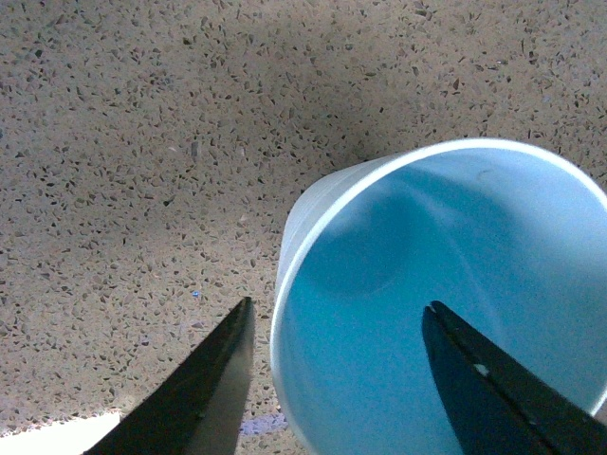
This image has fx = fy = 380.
Could you tell me how far apart the spot at (550, 216) and the spot at (306, 84) really are? A rough figure will do. Don't use digits. Answer: Ten centimetres.
Could you tell me how far apart the spot at (381, 163) and the spot at (498, 317) really are? A rough figure will do. Don't use digits. Answer: Seven centimetres.
Could you tell me how far apart the spot at (576, 230) and the spot at (514, 388) really are? A rough figure will do. Don't use digits. Answer: Five centimetres.
how far away is the spot at (381, 163) from the camera in this shot
A rough figure will do. Don't use digits. Answer: Eight centimetres.
how far away is the spot at (576, 230) from the camera in this shot
A rough figure will do. Don't use digits. Answer: Nine centimetres.
Given the spot at (550, 216) and the spot at (514, 388), return the one closer to the camera. Answer: The spot at (514, 388).
the spot at (306, 84) or the spot at (498, 317) nearer to camera Answer: The spot at (498, 317).
Estimate how far from the lens the spot at (528, 351) is. A rough figure will do. Don't use digits. Answer: Eleven centimetres.
